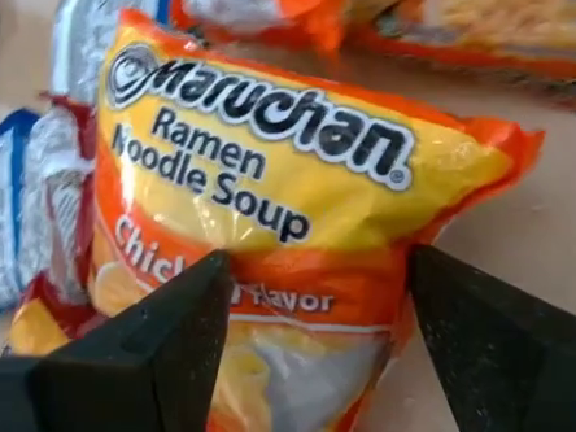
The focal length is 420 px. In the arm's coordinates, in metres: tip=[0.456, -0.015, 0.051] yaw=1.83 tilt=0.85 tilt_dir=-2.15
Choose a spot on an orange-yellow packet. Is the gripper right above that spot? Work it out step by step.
Orange-yellow packet: at (282, 225)
Going straight down, the gripper lands at: (321, 270)
Offset right in the picture ≈ -0.001 m
Offset up in the picture ≈ 0.009 m
Picture right, in the arm's axes = (cos(yaw), sin(yaw)) = (cos(1.83), sin(1.83)) = (-0.256, 0.967)
Picture up, in the arm's axes = (-sin(yaw), cos(yaw)) = (-0.967, -0.256)
Move = offset right × picture right + offset up × picture up = -0.001 × (-0.256, 0.967) + 0.009 × (-0.967, -0.256) = (-0.008, -0.003) m
New position = tip + move = (0.456, -0.015) + (-0.008, -0.003) = (0.448, -0.018) m
Distance to move = √((-0.008)² + (-0.003)²) = 0.009 m
Lined up (within 0.02 m)? 0.009 < 0.02, so yes
